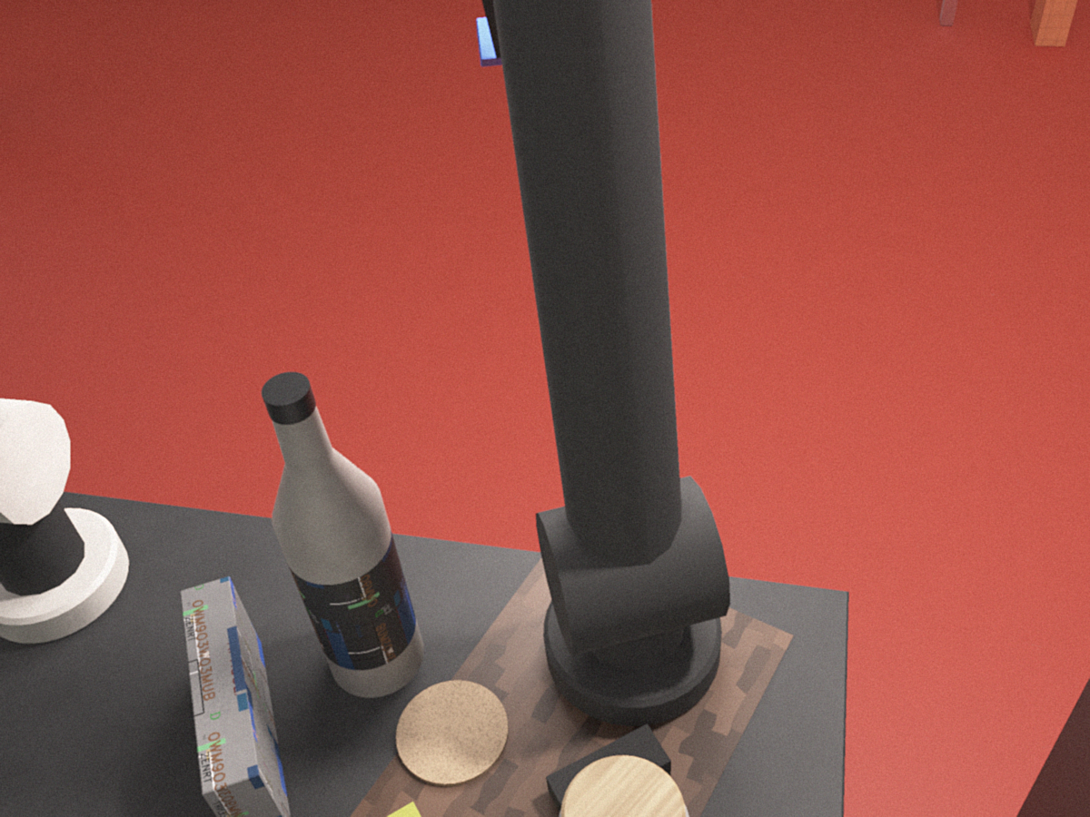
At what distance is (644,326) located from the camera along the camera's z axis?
0.623m

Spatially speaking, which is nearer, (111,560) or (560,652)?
(560,652)

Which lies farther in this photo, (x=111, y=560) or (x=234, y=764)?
(x=111, y=560)

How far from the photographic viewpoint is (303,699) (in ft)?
2.774

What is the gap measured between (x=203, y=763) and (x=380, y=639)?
14.9cm

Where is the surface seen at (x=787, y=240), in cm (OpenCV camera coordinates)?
(52.4, -36.4, 231.3)

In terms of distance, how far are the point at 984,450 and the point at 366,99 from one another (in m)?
1.863

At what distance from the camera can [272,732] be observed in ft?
2.645

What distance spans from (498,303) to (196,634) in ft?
4.958

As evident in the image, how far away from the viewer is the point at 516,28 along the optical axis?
1.745 ft

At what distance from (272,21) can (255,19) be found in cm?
6.2

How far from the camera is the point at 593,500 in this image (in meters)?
0.695

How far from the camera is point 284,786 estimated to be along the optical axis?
2.595 ft

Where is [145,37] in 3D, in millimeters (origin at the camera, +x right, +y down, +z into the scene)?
(-1222, -1136, 3283)

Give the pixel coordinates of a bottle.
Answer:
(340, 550)

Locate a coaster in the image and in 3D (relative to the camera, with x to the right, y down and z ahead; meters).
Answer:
(452, 733), at (-0.070, 0.245, 0.810)

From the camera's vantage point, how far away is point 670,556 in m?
0.725

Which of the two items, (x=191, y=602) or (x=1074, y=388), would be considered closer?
(x=191, y=602)

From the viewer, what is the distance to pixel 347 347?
2.174 metres
